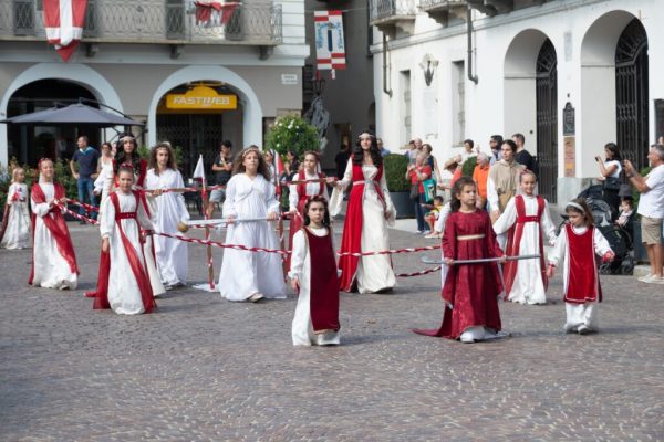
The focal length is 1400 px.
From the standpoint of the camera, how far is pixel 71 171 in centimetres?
3031

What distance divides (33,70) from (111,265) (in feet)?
70.1

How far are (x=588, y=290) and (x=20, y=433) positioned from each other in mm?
5612

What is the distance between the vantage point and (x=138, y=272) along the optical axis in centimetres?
1417

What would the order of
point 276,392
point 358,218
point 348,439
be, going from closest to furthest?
1. point 348,439
2. point 276,392
3. point 358,218

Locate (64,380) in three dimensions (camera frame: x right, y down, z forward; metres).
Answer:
(-1.90, 1.14, 9.98)

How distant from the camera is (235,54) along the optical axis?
37.0 metres

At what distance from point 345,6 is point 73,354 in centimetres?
3137

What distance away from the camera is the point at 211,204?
18.0m

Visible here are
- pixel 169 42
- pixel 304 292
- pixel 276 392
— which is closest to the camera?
pixel 276 392

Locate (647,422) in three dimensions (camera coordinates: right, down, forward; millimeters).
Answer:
(1845, 1179, 8195)

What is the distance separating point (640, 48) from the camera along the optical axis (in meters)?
25.9

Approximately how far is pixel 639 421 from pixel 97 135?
29.5m

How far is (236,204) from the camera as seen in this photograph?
15.5 meters

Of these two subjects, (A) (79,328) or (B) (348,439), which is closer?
(B) (348,439)

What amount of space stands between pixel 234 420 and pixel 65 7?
2696cm

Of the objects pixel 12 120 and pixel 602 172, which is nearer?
pixel 602 172

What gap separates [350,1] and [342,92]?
2.76 m

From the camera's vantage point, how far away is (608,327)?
40.9 ft

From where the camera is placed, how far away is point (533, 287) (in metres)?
14.7

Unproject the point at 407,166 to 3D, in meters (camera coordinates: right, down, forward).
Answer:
(1.52, -1.09, 28.05)

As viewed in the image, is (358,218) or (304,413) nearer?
(304,413)

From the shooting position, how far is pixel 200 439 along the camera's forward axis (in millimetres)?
7965
